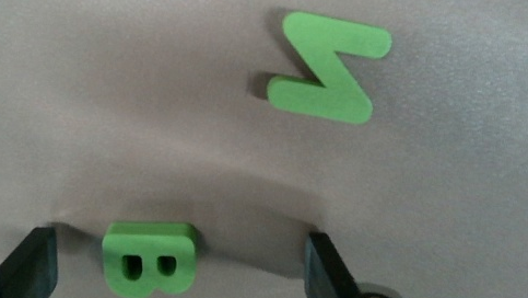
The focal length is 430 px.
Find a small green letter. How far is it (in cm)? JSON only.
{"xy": [147, 256], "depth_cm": 14.2}
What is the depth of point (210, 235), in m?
0.147
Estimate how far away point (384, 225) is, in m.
0.144
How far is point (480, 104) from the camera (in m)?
0.134
